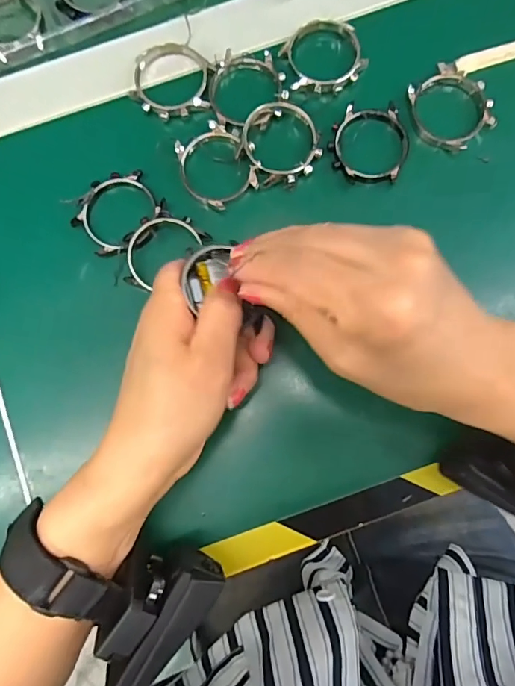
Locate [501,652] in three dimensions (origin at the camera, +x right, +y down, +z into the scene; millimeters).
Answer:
(134, 170, 249)

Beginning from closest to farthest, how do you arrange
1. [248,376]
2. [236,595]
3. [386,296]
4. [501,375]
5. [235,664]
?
[386,296]
[501,375]
[248,376]
[235,664]
[236,595]

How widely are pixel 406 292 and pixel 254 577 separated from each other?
38.3 centimetres

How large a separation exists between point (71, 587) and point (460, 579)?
0.232 meters

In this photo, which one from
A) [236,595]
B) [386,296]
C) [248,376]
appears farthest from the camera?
[236,595]

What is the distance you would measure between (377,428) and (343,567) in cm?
18.5

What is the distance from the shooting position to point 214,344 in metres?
0.208

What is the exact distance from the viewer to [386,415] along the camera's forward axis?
26.0 centimetres

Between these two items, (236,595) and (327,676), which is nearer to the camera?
(327,676)

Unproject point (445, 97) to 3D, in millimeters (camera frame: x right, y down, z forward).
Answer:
(121, -157, 290)

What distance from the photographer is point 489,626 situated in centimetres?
26.3

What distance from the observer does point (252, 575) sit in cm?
45.0

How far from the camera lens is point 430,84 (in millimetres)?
289

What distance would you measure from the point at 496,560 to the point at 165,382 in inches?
15.42

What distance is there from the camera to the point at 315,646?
0.249 m

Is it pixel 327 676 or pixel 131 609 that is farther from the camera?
pixel 327 676

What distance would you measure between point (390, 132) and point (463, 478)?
0.207 metres

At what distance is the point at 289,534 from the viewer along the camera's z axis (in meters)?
0.258

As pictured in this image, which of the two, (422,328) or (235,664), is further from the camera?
(235,664)

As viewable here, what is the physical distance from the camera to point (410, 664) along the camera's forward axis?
0.958 feet

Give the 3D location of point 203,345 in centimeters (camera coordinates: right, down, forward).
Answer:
(-2.4, 0.1, 20.7)

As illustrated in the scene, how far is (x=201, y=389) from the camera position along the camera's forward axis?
20.1 cm

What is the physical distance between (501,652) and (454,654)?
2.9cm
